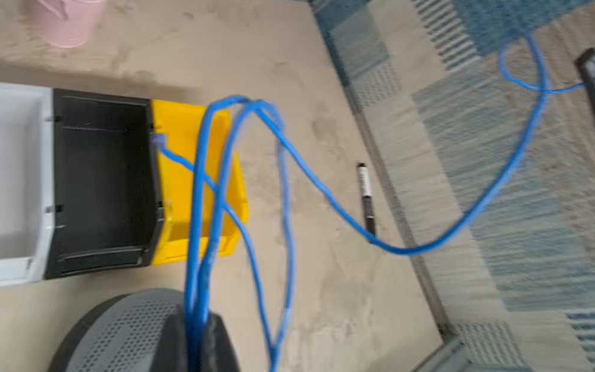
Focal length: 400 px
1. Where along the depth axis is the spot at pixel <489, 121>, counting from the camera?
about 0.817 m
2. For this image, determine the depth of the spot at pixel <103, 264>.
about 0.419 m
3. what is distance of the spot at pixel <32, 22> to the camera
about 0.435 m
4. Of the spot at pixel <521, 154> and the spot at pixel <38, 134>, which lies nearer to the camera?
the spot at pixel <38, 134>
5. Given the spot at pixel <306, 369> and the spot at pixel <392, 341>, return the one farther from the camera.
the spot at pixel <392, 341>
